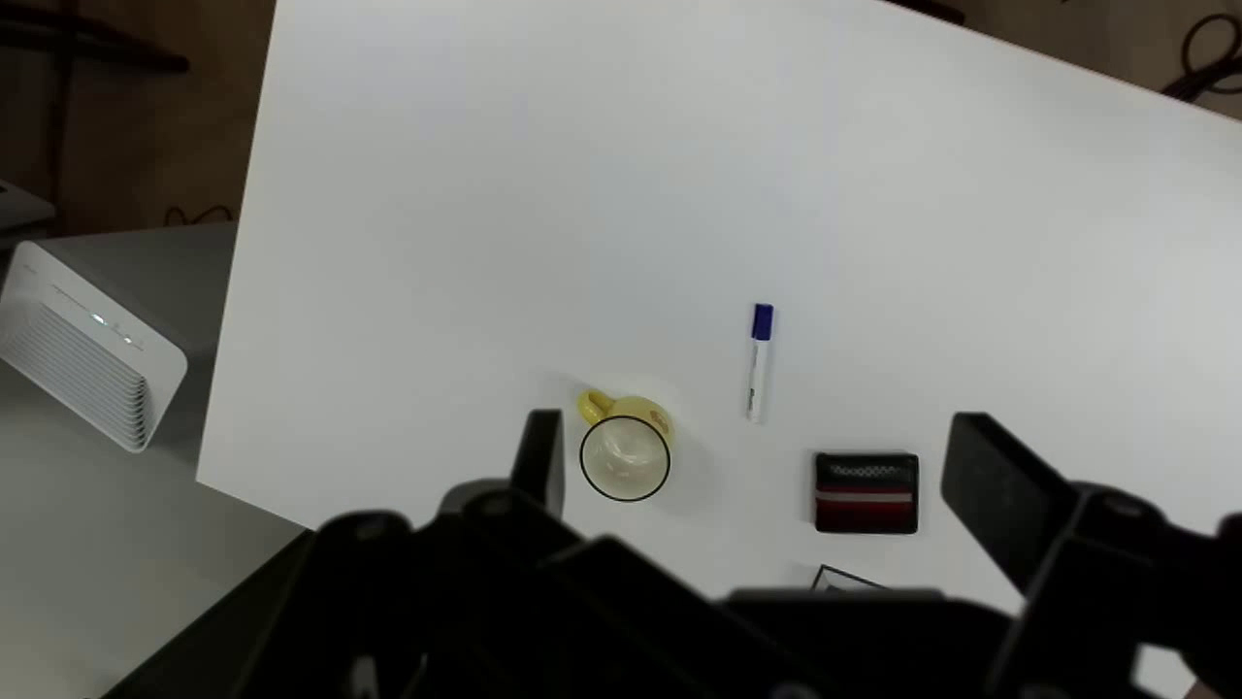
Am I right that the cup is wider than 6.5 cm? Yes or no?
yes

